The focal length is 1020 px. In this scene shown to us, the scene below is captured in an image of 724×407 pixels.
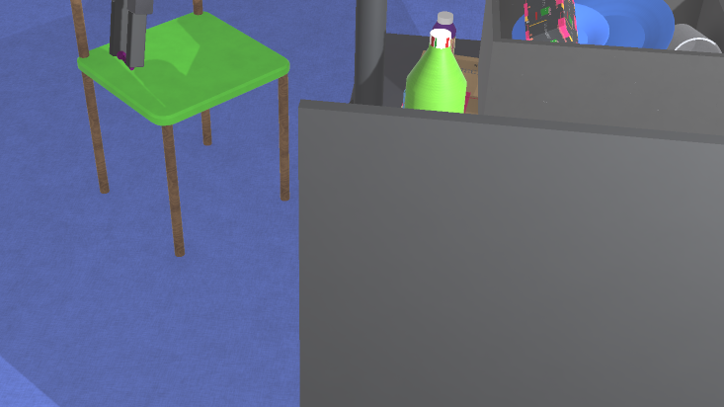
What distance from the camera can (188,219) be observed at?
9.575 ft

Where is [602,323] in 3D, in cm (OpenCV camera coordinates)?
(33.5, 16.8, 142.8)

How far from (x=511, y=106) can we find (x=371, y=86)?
0.848ft

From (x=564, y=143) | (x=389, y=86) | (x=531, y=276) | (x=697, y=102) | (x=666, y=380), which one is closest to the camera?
(x=564, y=143)

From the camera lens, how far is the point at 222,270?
2753mm

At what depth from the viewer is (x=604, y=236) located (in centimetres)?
133.4

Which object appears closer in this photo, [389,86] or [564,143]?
[564,143]

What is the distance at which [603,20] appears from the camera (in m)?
1.772

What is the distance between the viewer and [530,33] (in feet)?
5.489

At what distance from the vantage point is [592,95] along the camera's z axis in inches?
64.94

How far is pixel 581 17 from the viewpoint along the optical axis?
1800mm

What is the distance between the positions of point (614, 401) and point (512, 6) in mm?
756

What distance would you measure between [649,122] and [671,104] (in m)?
0.047

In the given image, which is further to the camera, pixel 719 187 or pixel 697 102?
pixel 697 102

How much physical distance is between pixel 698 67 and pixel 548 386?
1.816 ft

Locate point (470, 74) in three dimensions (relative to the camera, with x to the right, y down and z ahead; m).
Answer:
(0.208, -0.247, 1.953)

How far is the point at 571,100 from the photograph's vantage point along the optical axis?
1.658m
